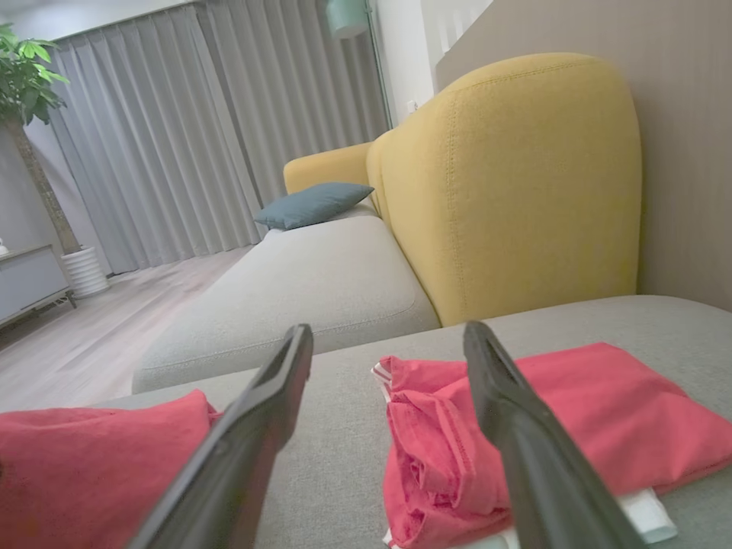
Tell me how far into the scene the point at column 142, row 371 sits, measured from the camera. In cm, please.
64.8 centimeters

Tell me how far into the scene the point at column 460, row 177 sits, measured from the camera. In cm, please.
52.4 centimeters

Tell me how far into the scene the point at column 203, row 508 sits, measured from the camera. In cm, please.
5.6 centimeters

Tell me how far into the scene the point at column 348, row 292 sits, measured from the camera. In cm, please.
70.9 centimeters

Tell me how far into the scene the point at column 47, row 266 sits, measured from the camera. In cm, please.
269.7 centimeters

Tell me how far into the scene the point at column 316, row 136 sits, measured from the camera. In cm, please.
368.0 centimeters

